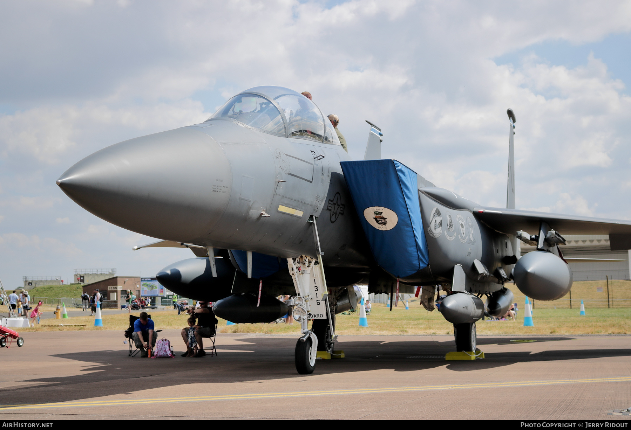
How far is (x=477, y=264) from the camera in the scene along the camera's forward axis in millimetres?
9969

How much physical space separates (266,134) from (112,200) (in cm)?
243

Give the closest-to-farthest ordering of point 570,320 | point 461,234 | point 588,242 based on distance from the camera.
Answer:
point 461,234, point 570,320, point 588,242

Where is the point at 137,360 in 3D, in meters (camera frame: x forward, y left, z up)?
(11.27, 3.62, -2.97)

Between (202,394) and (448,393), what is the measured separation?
103 inches

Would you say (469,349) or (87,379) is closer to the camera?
(87,379)

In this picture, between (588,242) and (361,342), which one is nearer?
(361,342)

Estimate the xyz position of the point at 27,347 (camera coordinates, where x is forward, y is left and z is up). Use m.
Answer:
(14.21, 7.39, -3.41)

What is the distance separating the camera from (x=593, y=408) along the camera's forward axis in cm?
475

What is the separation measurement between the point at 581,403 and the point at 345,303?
6.71 metres

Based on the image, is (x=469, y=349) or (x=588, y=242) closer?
(x=469, y=349)

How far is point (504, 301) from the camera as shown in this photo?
1157 cm

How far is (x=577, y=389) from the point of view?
6.06 m

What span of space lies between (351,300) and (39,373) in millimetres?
5838

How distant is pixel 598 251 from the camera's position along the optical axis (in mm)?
52031

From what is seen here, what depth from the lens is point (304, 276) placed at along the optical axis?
7.67 meters

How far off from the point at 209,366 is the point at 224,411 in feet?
17.5

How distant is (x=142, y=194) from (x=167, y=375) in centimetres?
446

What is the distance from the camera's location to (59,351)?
13.2 m

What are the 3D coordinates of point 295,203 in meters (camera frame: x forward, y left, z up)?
(6.91, 0.25, 0.14)

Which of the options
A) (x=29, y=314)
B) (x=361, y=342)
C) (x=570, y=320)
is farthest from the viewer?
(x=29, y=314)

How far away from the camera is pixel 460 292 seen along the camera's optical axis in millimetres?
9055

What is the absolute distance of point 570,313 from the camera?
2972cm
